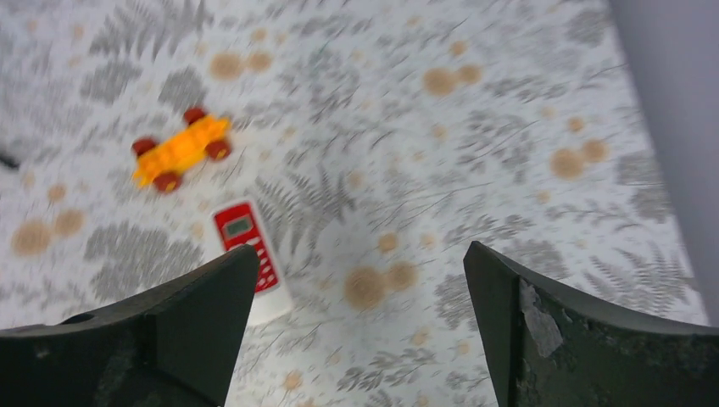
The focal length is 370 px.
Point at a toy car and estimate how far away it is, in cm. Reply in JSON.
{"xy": [165, 158], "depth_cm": 39.4}
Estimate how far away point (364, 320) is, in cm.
38.8
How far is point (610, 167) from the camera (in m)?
0.434
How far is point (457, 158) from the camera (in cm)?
43.0
